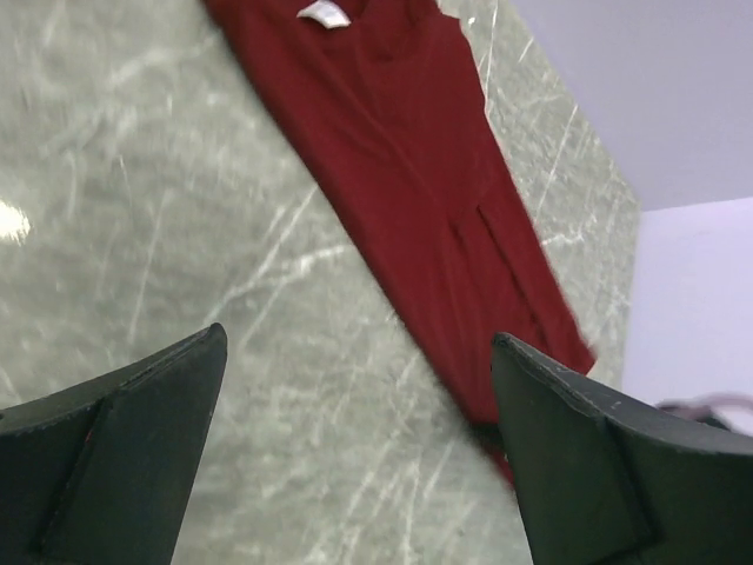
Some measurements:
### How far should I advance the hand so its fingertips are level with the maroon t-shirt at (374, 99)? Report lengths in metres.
Something like 0.292 m.

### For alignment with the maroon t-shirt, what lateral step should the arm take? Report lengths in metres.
Probably 0.002 m to the right.

